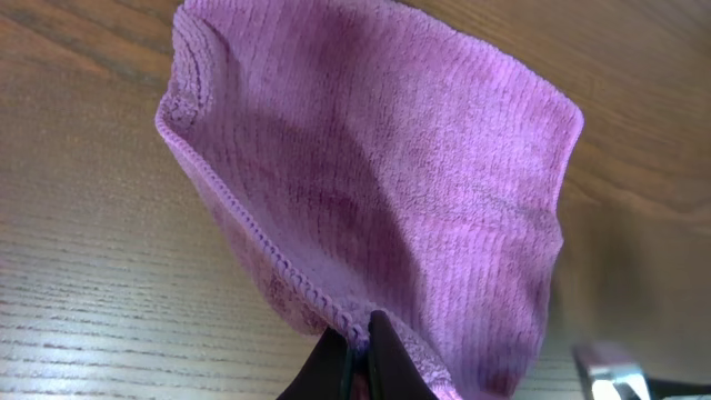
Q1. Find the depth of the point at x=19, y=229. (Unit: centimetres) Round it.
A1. 17 cm.

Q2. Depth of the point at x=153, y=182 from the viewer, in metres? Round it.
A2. 0.19 m.

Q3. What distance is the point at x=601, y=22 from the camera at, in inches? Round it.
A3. 13 in.

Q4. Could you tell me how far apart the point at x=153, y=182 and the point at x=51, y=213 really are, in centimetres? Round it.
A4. 5 cm.

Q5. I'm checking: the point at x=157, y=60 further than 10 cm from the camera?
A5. Yes.

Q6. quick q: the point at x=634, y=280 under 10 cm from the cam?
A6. No.

